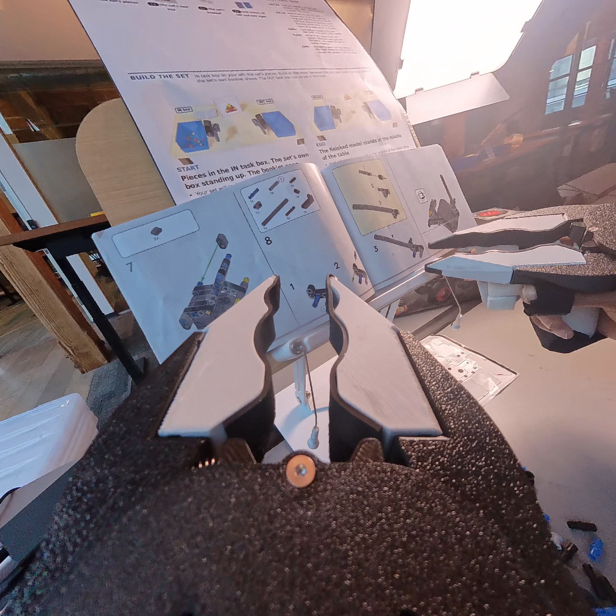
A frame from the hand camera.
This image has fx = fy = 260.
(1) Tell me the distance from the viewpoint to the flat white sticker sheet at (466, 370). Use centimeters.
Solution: Approximately 34.8 centimeters.
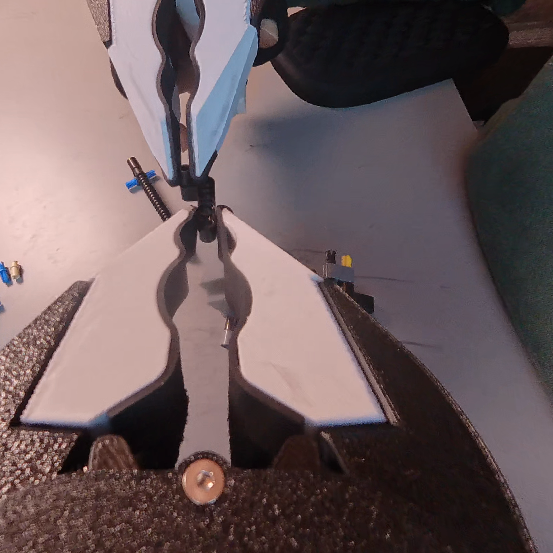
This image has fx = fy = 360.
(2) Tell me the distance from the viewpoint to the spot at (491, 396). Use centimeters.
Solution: Approximately 19.7 centimeters.
